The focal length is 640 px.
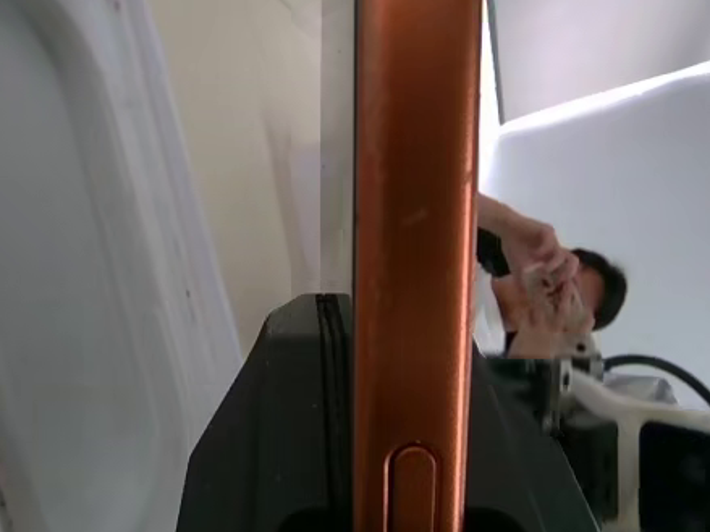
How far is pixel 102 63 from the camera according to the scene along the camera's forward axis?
0.176m

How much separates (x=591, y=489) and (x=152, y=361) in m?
0.148

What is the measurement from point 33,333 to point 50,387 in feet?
0.038

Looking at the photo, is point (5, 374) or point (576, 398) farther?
point (576, 398)

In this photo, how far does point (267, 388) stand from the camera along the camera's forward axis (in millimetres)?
69

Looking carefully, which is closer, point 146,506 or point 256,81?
point 146,506

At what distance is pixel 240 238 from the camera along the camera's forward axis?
0.244 metres

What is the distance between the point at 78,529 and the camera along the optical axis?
12.2 centimetres

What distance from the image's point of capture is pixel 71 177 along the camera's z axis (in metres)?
0.152

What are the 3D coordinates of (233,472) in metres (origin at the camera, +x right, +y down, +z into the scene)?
(-0.012, 0.021, 0.063)

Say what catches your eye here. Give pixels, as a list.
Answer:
- person [550,280]

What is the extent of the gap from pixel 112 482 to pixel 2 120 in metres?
0.084

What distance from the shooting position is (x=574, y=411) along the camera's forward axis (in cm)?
23.0

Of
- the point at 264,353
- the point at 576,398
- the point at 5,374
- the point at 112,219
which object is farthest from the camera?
the point at 576,398

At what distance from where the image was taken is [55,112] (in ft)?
0.496

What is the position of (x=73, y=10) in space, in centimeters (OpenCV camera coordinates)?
(-7.8, -7.1, 16.8)

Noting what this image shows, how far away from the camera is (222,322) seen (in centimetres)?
21.1

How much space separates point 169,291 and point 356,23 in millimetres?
140
